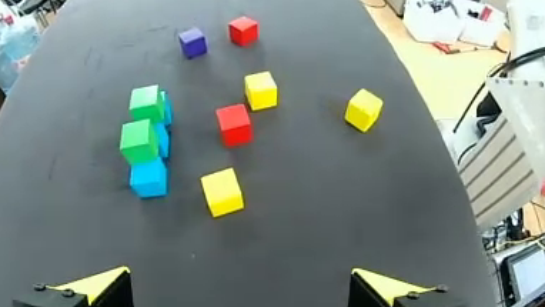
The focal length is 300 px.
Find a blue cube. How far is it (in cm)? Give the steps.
Location: (150, 174)
Edges: (130, 177), (166, 177)
Size in the image = 166 − 130 = 36 px
Real size ≈ 3.6 cm
Distance = focal length × real size / size in the image = 300 × 3.6 / 36 = 30.0 cm
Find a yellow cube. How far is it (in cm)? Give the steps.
Location: (220, 186)
Edges: (216, 173), (229, 211)
Size in the image = √((229 − 216)² + (211 − 173)²) = 40 px
Real size ≈ 3.8 cm
Distance = focal length × real size / size in the image = 300 × 3.8 / 40 = 28.5 cm
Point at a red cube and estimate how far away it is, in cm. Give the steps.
Location: (236, 129)
Edges: (231, 105), (239, 144)
Size in the image = √((239 − 231)² + (144 − 105)²) = 40 px
Real size ≈ 4.3 cm
Distance = focal length × real size / size in the image = 300 × 4.3 / 40 = 32.2 cm
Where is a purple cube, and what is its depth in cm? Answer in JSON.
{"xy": [191, 39], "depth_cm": 39.9}
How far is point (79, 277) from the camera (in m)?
0.27
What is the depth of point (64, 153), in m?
0.35
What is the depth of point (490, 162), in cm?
48.5
